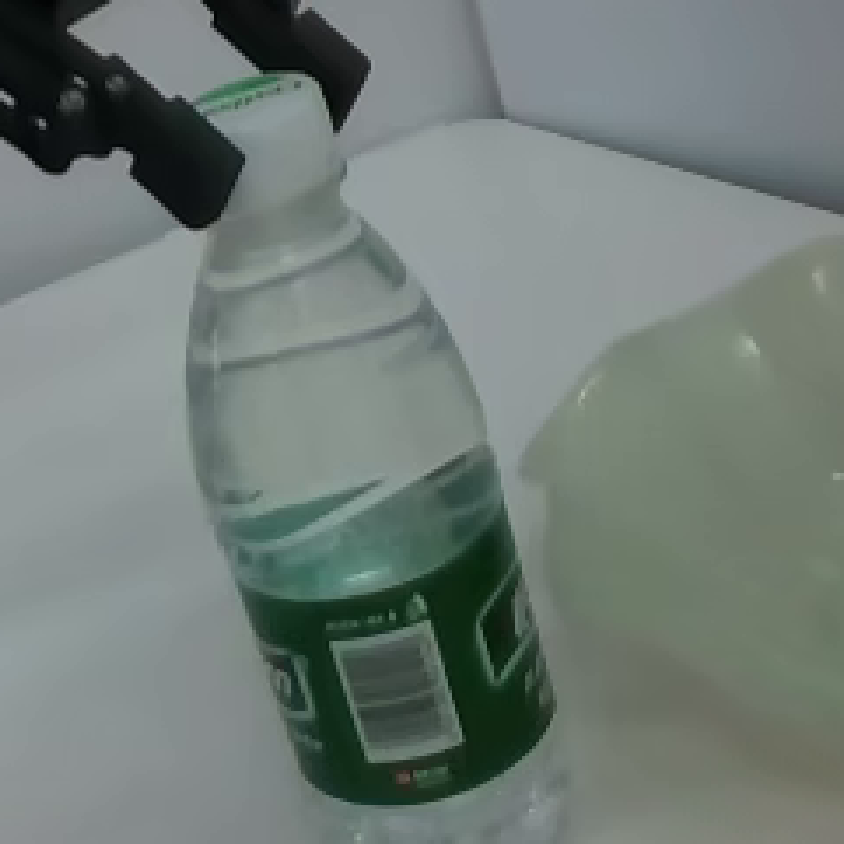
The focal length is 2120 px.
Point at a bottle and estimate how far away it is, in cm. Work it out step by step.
Position in the image: (348, 478)
Endpoints: (215, 524), (489, 452)
Size in pixels = √((489 − 215)² + (524 − 452)²) = 283 px
True size ≈ 6.1 cm
Depth = focal length × true size / size in pixels = 2120 × 6.1 / 283 = 45.7 cm
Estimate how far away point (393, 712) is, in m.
0.456
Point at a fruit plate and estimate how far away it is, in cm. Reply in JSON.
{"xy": [793, 478], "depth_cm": 55.0}
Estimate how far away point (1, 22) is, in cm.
40.1
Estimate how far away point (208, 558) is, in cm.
64.2
